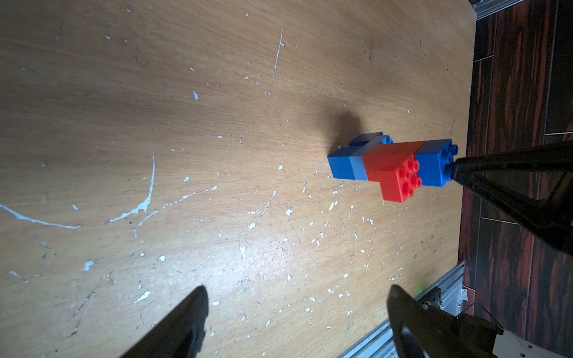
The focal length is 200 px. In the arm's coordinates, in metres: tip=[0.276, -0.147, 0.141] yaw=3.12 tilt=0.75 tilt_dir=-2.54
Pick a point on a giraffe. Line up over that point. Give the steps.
Giraffe: at (390, 167)
Where the gripper would land: (212, 229)
Offset right in the picture: about 0.132 m
Offset up in the picture: about 0.057 m
Picture right, in the arm's axes = (cos(yaw), sin(yaw)) = (cos(3.12), sin(3.12)) = (-1.000, 0.022)
Picture up, in the arm's axes = (-sin(yaw), cos(yaw)) = (-0.022, -1.000)
Move = offset right * picture right + offset up * picture up = 0.132 * (-1.000, 0.022) + 0.057 * (-0.022, -1.000) = (-0.133, -0.054) m
Goal = tip + move = (0.276, -0.147) + (-0.133, -0.054) = (0.143, -0.201) m
Distance to move = sqrt((-0.133)^2 + (-0.054)^2) = 0.144 m
Lined up before moving (within 0.02 m)? 0.144 >= 0.02, so no
